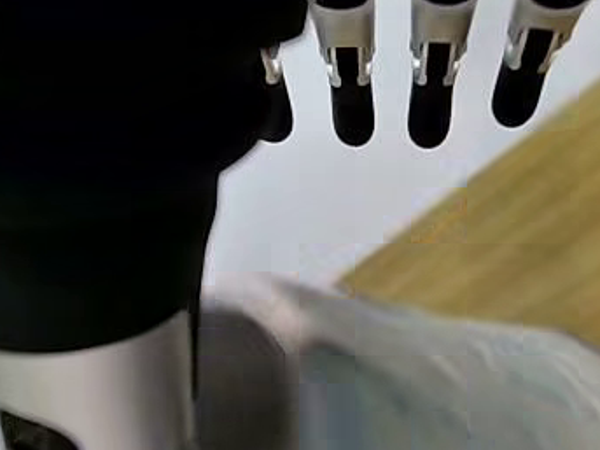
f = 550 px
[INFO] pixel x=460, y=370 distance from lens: 10.1cm
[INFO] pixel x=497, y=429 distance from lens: 9.4cm
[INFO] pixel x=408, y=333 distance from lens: 10.1cm
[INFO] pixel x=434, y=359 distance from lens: 10.0cm
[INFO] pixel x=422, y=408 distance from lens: 9.0cm
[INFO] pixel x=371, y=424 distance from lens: 8.2cm
